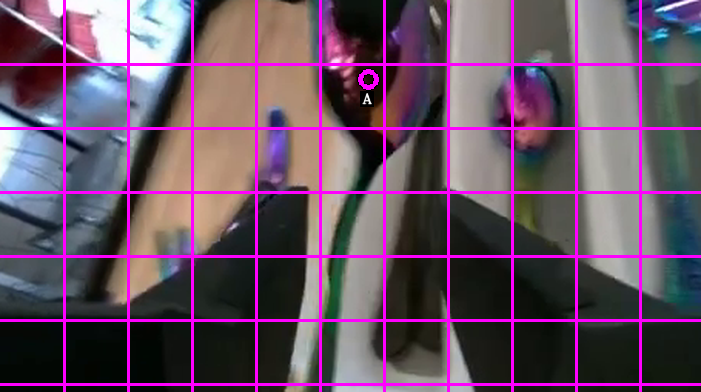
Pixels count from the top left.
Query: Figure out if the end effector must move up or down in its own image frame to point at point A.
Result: Up.
